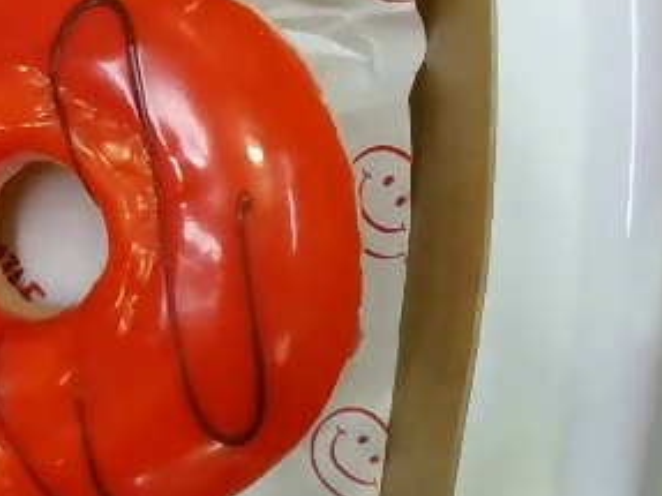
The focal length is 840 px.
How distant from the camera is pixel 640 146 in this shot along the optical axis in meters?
0.14

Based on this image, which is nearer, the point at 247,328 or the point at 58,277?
the point at 247,328

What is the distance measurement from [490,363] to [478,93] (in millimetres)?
53

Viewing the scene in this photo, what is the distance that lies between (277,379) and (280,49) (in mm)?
45

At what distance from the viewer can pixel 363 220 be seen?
0.14m

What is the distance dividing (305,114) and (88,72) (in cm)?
2.9

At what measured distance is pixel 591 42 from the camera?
13.6cm

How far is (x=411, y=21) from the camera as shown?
12.3 cm

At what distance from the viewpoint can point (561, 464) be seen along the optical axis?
144mm

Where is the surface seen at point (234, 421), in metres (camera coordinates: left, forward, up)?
(0.013, 0.113, -0.024)

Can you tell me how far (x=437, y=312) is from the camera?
123mm

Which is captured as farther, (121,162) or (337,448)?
(337,448)

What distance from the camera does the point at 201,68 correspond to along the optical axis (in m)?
0.11

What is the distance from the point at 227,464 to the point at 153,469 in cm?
1.1

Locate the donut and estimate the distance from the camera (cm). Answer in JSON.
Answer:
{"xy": [77, 229], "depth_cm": 14.0}

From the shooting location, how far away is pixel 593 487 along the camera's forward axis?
143 mm

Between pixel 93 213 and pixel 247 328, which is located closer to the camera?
pixel 247 328

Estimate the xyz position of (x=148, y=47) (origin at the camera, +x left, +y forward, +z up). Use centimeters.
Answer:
(2.3, 10.5, 2.6)
